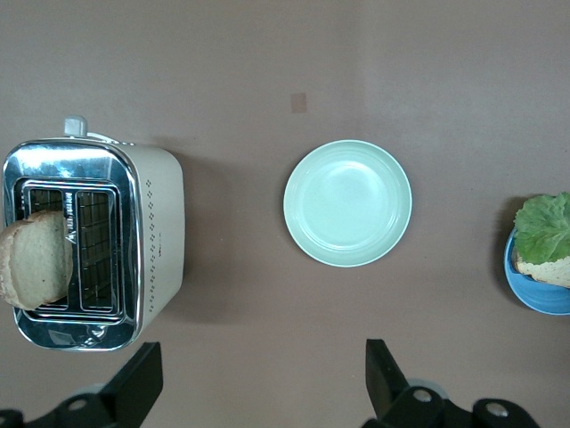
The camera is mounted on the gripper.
(1) To push the toaster off the nearer of the photo's left and right edges, which side of it do I poke, right or left?
Solution: Right
(2) If the gripper is at the image centre, which way, right or left, must it move in the image to get away from the toaster?
Solution: Right
